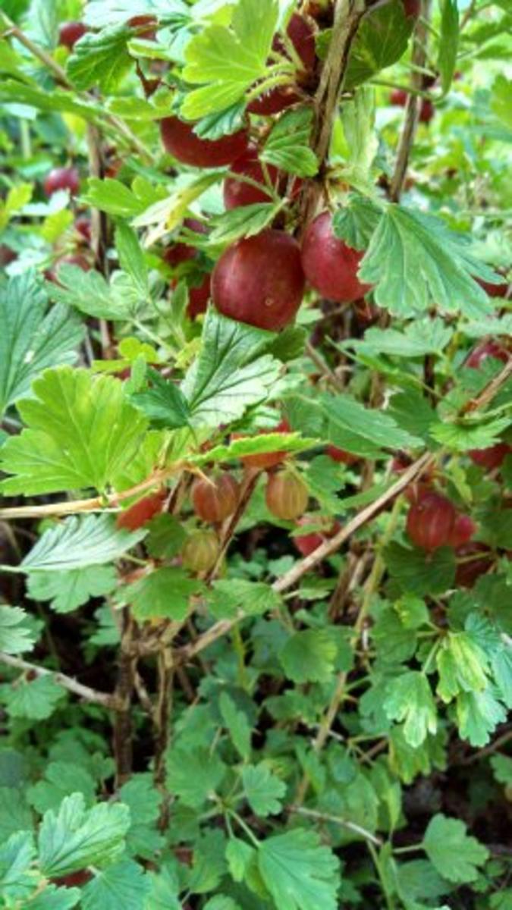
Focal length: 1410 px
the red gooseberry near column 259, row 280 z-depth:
0.346 metres
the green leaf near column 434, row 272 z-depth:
0.338 metres
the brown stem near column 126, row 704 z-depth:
0.466 metres
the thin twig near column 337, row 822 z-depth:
0.511 metres
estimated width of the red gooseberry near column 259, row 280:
0.023 metres
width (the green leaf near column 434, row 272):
0.032 metres
